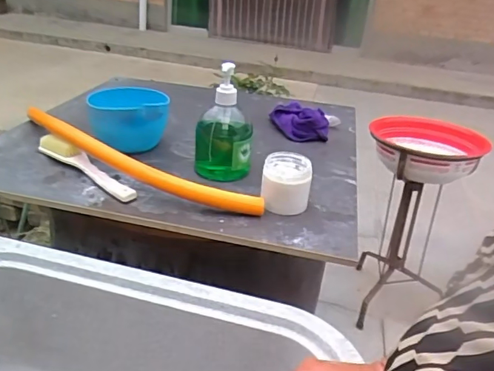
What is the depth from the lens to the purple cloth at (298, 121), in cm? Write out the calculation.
Edges: (271, 121), (328, 121)
Real span across the line of sight ≈ 11.0 cm
Apparent span = 328 - 271 = 57 px
Focal length ≈ 460 px
Depth = focal length × real span / apparent span = 460 × 11.0 / 57 = 88.8 cm
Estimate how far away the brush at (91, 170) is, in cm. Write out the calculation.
Edges: (40, 138), (136, 198)
Real span across the line of sight ≈ 16.6 cm
Apparent span = √((136 - 40)² + (198 - 138)²) = 113 px
Depth = focal length × real span / apparent span = 460 × 16.6 / 113 = 67.6 cm
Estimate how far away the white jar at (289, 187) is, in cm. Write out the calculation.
Edges: (286, 151), (286, 215)
Real span across the line of sight ≈ 8.6 cm
Apparent span = 215 - 151 = 64 px
Depth = focal length × real span / apparent span = 460 × 8.6 / 64 = 61.8 cm
